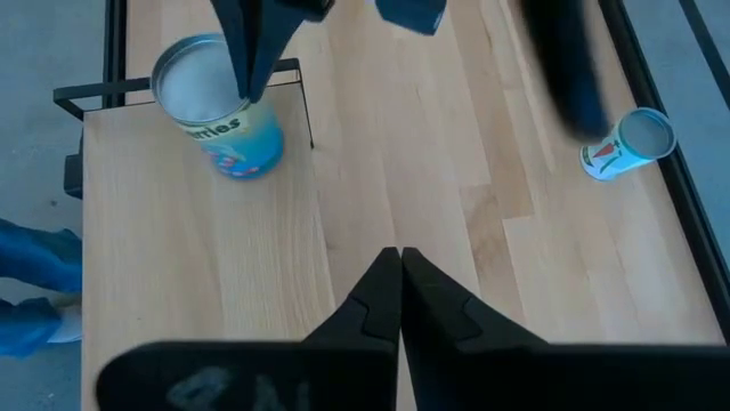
Prompt: What would you say the width of the white-labelled can at (626,144) is? A rough figure will do.
Response: 55 millimetres.

Prompt: Let me know the depth of the blue-labelled can at (219,105). A rough figure will do.
Response: 238 millimetres.

Prompt: At what distance from the camera does the white-labelled can at (626,144) appear? A rough figure will do.
Response: 429 millimetres.

